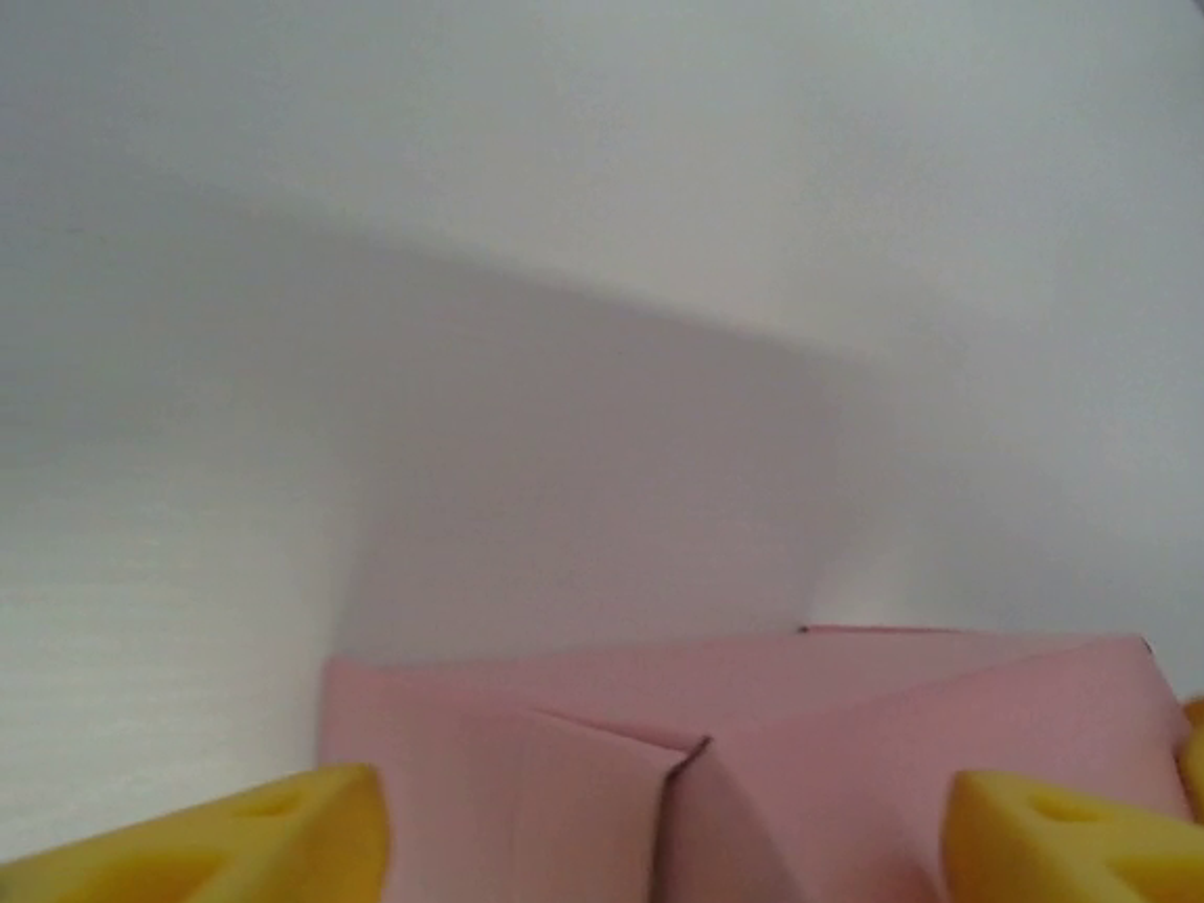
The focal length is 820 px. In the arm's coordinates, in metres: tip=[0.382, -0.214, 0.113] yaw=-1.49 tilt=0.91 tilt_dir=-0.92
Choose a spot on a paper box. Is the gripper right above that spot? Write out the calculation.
Paper box: pixel (880, 734)
Where the gripper would land: (679, 807)
Offset right in the picture ≈ 0.029 m
Offset up in the picture ≈ 0.004 m
Picture right, in the arm's axes = (cos(yaw), sin(yaw)) = (cos(-1.49), sin(-1.49)) = (0.081, -0.997)
Picture up, in the arm's axes = (-sin(yaw), cos(yaw)) = (0.997, 0.081)
Move = offset right × picture right + offset up × picture up = 0.029 × (0.081, -0.997) + 0.004 × (0.997, 0.081) = (0.006, -0.029) m
Target = tip + move = (0.382, -0.214) + (0.006, -0.029) = (0.388, -0.243) m
Length of the move = √(0.006² + (-0.029)²) = 0.030 m
Lined up (within 0.02 m)? 0.030 ≥ 0.02, so no
